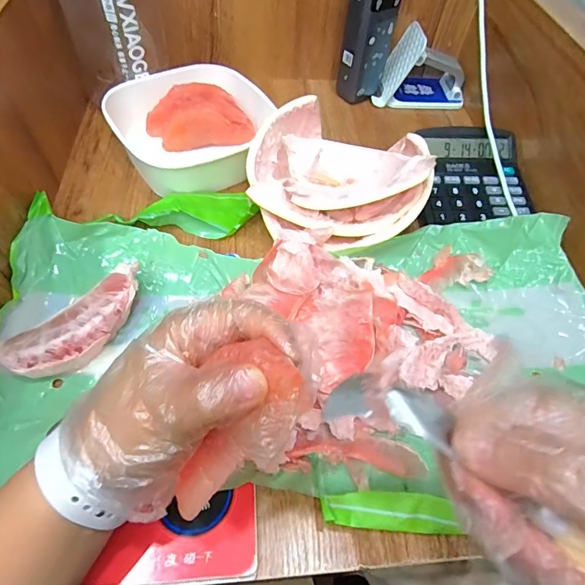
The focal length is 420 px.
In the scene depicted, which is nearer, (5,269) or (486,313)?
(5,269)

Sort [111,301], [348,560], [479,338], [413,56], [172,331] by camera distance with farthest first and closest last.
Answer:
1. [413,56]
2. [479,338]
3. [111,301]
4. [348,560]
5. [172,331]

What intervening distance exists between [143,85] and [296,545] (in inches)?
18.90

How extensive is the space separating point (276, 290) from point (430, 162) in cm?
17.4

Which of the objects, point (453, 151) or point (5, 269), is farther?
point (453, 151)

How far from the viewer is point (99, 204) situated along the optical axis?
0.431m

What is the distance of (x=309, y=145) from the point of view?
1.324 feet

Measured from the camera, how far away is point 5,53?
35.7cm

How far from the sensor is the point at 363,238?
38.1 centimetres

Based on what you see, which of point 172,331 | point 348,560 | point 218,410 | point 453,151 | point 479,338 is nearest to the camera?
point 218,410

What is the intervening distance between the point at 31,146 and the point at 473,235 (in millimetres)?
415

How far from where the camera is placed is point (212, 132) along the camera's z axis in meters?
0.473

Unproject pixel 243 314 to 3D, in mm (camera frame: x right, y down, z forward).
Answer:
(-22, 10, 185)

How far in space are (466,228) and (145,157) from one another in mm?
370

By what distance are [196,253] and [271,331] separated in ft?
0.722

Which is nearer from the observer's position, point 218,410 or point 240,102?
point 218,410

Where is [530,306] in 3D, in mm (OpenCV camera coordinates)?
(212, 12, 370)

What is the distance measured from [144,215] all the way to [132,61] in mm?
198

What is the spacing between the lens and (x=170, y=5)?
0.510 meters

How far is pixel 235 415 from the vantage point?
0.523 feet

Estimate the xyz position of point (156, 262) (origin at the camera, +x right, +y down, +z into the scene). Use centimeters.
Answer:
(-12.4, -2.7, 37.9)

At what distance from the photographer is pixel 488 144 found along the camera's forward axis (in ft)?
1.535

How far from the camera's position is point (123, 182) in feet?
1.481
